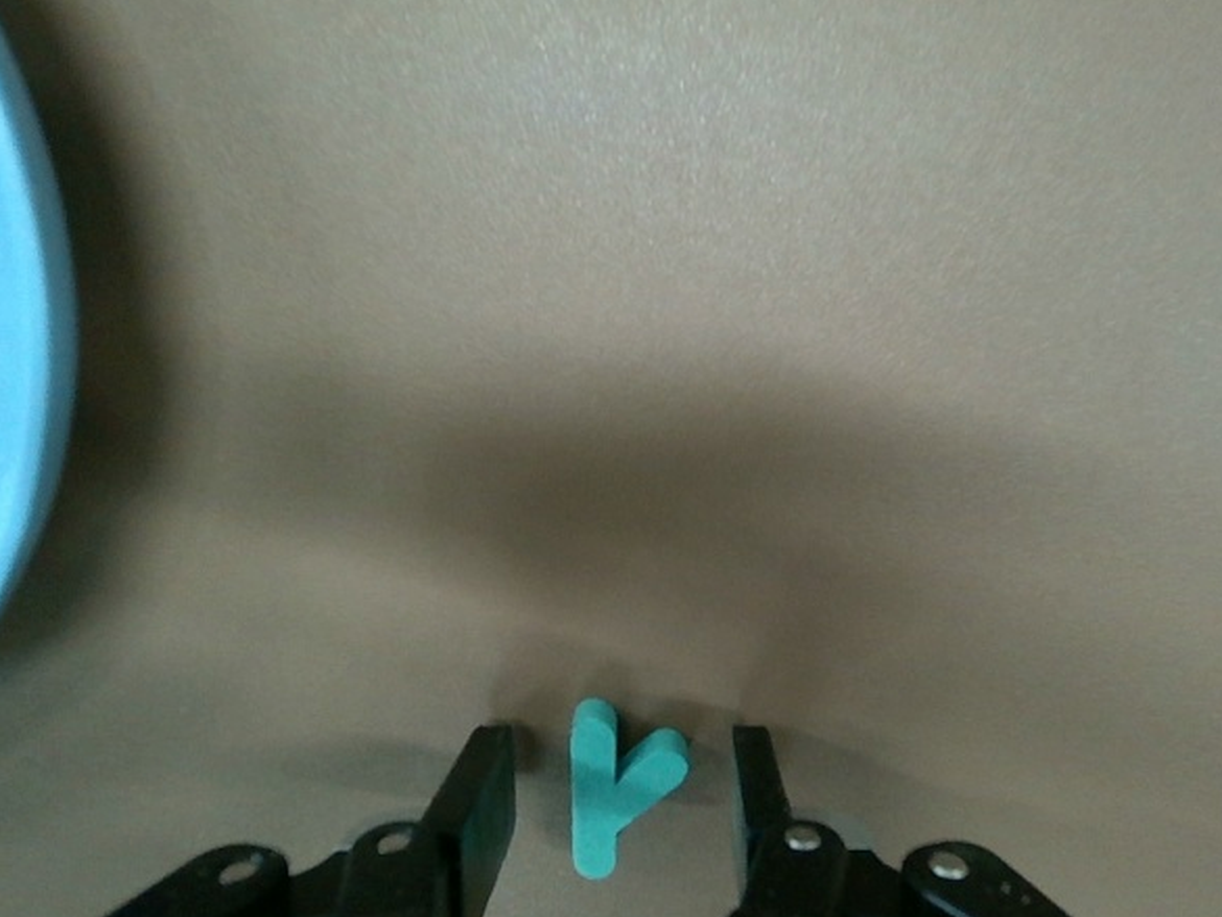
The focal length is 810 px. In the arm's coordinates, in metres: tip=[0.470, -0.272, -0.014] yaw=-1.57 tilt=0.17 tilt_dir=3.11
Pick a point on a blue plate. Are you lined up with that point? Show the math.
Blue plate: pixel (34, 293)
Going straight down, the gripper lands at: (619, 770)
Error right in the picture ~ -0.075 m
Error up in the picture ~ 0.099 m
Picture right, in the arm's axes = (cos(yaw), sin(yaw)) = (cos(-1.57), sin(-1.57)) = (0.001, -1.000)
Picture up, in the arm's axes = (-sin(yaw), cos(yaw)) = (1.000, 0.001)
Move = error right * picture right + error up * picture up = -0.075 * (0.001, -1.000) + 0.099 * (1.000, 0.001) = (0.099, 0.075) m
Target = tip + move = (0.470, -0.272) + (0.099, 0.075) = (0.569, -0.197) m
Distance to move = sqrt(0.099**2 + 0.075**2) = 0.124 m
Lined up (within 0.02 m)? 0.124 >= 0.02, so no
